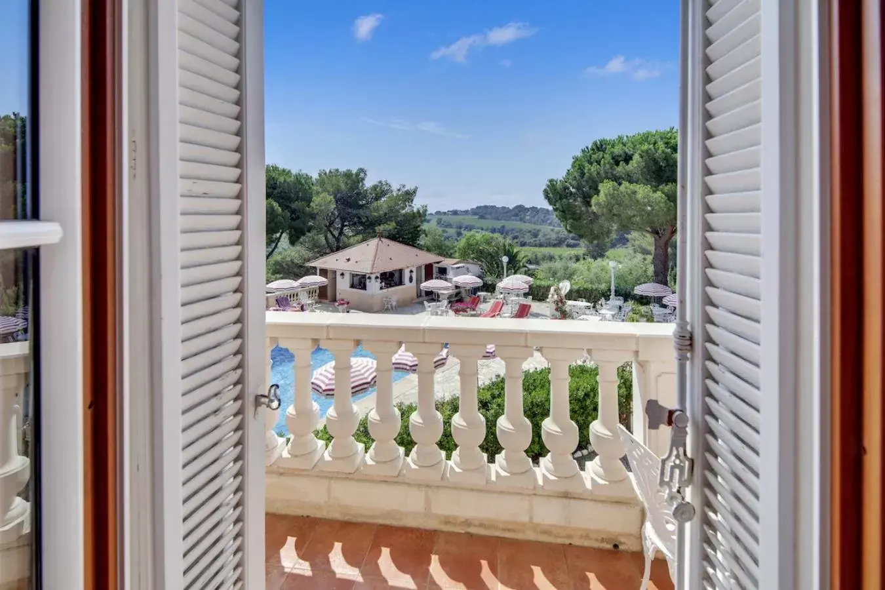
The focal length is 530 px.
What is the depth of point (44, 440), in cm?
110.1
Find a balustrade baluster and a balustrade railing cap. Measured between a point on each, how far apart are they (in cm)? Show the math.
Balustrade baluster: at (468, 420), depth ≈ 249.6 cm
Balustrade railing cap: at (475, 333), depth ≈ 232.2 cm
Offset in the image plane ≈ 42.6 cm
Depth offset = 249.6 - 232.2 = 17.4 cm
Distance = √(offset in the image plane² + depth offset²) = √(42.6² + 17.4²) = 46.0 cm
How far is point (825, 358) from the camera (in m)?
1.096
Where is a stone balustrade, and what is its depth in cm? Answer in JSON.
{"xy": [468, 467], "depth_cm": 248.0}
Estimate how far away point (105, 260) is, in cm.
115.0
